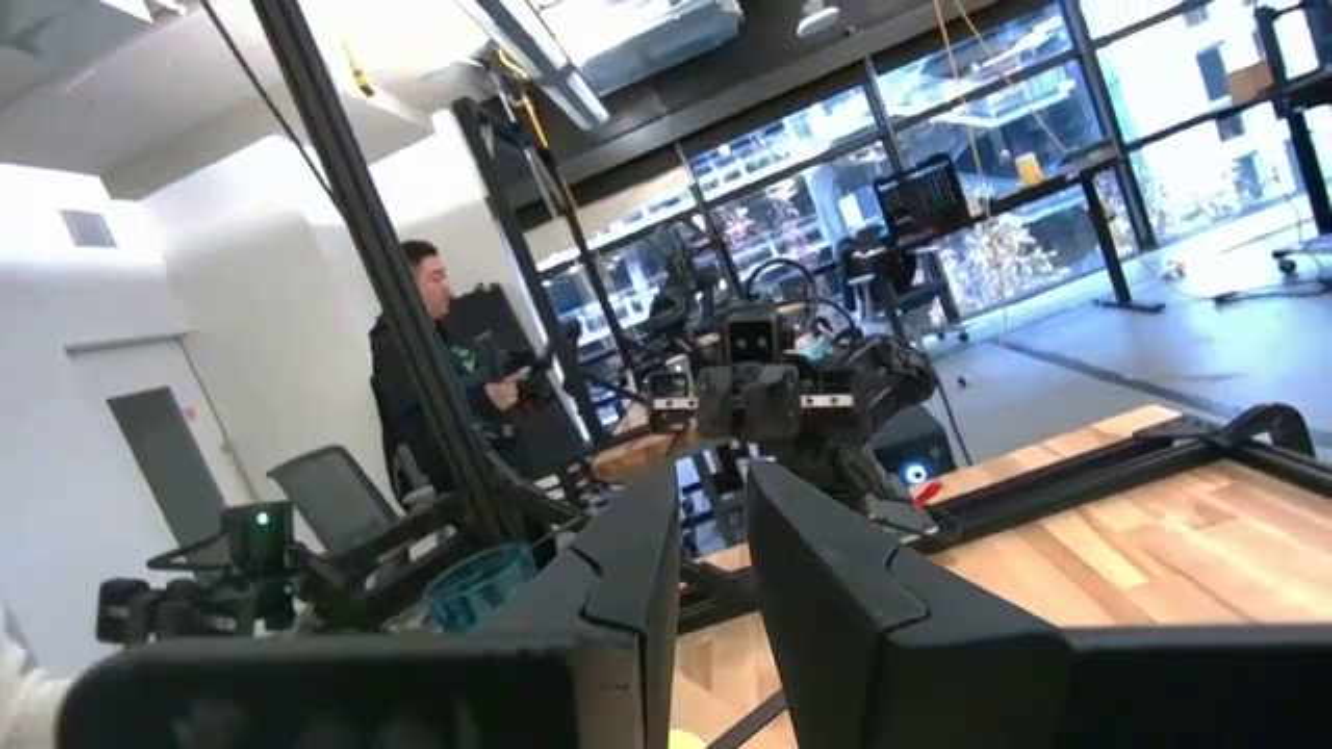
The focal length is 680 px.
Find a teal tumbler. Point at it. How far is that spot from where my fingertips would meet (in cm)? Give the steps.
Where the fingertips would meet: at (731, 488), depth ~ 10.9 cm
Teal tumbler: at (469, 591), depth ~ 55.7 cm
Ahead = object depth - fingertip depth = 55.7 - 10.9 = 44.8 cm
Right of the fingertips ~ -17.2 cm
Down from the fingertips ~ 16.2 cm
Total distance = sqrt(ahead**2 + right**2 + down**2) = sqrt(44.8**2 + (-17.2)**2 + 16.2**2) = 50.6 cm
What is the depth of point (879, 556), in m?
0.07
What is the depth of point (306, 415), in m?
4.17
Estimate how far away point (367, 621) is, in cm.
78.3
